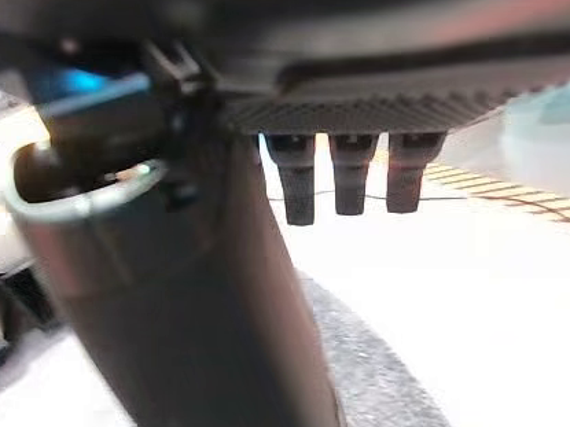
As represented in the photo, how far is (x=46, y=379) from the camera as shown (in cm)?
107.8

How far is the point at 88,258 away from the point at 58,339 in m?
1.43

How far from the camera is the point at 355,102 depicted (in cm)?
6.2

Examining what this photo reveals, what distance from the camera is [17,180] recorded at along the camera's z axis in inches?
2.39

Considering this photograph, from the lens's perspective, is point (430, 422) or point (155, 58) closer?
point (155, 58)

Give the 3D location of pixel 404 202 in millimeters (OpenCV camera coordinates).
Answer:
(41, -4, 140)

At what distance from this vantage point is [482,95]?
0.06 metres

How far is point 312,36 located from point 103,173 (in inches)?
1.32

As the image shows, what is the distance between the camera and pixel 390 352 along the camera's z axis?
0.60m

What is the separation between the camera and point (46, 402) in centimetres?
98.0

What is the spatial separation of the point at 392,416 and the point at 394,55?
1.779ft

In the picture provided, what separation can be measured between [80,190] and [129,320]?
2.1 cm

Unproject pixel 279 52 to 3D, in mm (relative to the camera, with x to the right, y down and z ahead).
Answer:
(0, -19, 52)

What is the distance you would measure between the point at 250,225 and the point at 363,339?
0.64 metres

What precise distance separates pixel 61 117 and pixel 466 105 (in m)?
0.06

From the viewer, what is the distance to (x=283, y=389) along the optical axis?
62mm

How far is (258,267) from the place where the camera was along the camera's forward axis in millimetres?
62

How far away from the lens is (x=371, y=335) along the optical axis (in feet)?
2.14

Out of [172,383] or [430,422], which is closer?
[172,383]

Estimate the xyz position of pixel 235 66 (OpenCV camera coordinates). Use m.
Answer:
(-0.006, -0.018, 0.053)
